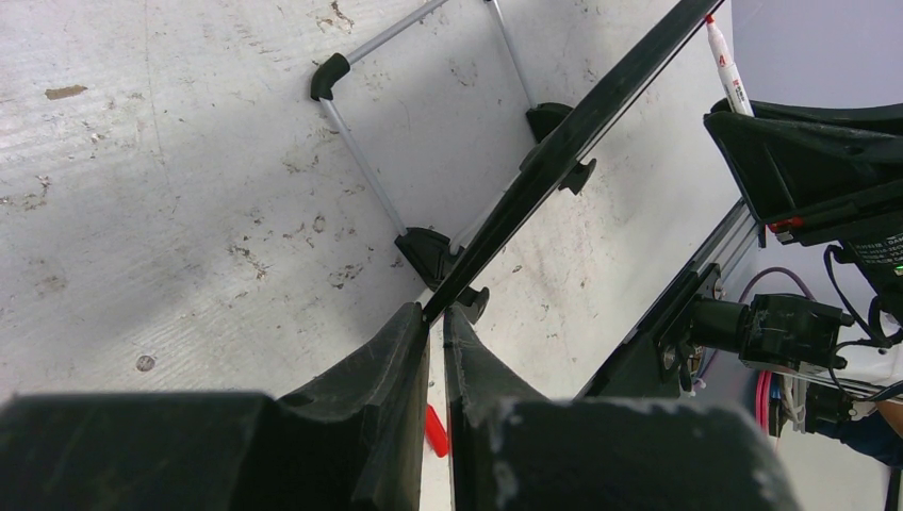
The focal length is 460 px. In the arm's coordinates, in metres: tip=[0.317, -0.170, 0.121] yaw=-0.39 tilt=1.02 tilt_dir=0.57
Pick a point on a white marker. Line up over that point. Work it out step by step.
White marker: at (728, 75)
Going straight down, the gripper lands at: (288, 276)
Offset right in the picture ≈ 0.234 m
Offset up in the picture ≈ 0.118 m
Picture right, in the arm's axes = (cos(yaw), sin(yaw)) = (cos(-0.39), sin(-0.39)) = (0.925, -0.380)
Picture up, in the arm's axes = (-sin(yaw), cos(yaw)) = (0.380, 0.925)
Move = offset right × picture right + offset up × picture up = 0.234 × (0.925, -0.380) + 0.118 × (0.380, 0.925) = (0.261, 0.020) m
New position = tip + move = (0.317, -0.170) + (0.261, 0.020) = (0.578, -0.150) m
Distance to move = √(0.261² + 0.020²) = 0.262 m
Lined up already (within 0.02 m)? 0.262 ≥ 0.02, so no
